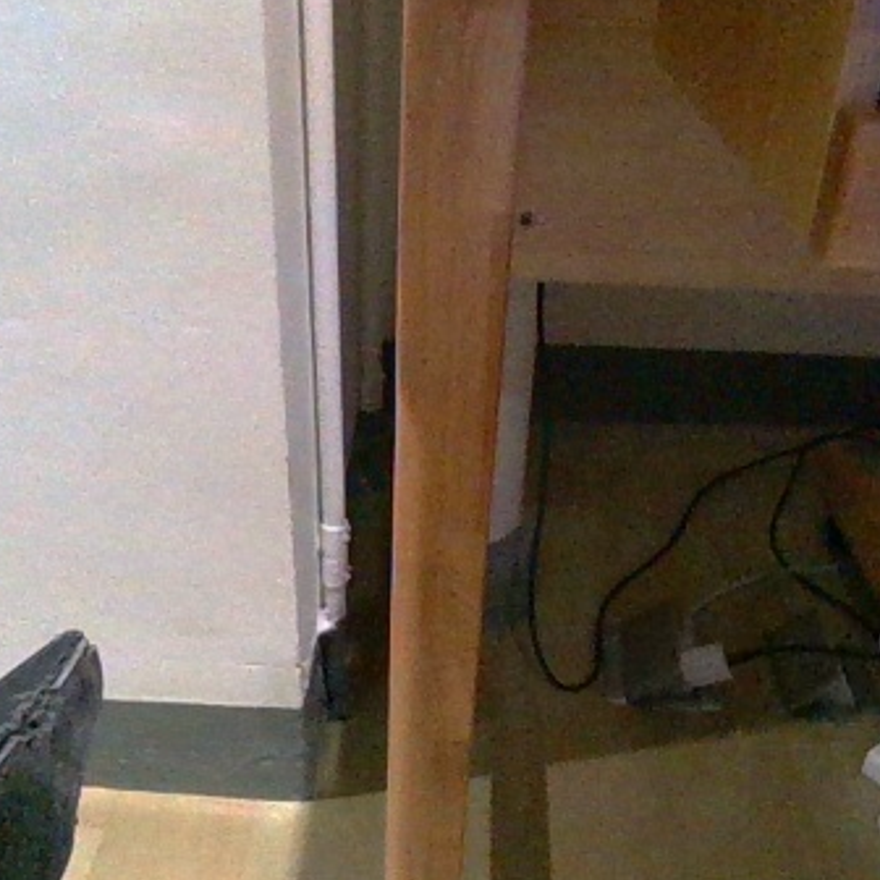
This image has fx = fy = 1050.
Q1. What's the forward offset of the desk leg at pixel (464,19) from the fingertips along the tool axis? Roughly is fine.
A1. 25 centimeters in the pointing direction.

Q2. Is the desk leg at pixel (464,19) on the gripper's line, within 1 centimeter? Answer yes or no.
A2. no

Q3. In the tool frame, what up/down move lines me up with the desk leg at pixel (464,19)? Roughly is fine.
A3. It's 3 centimeters up in the gripper's frame.

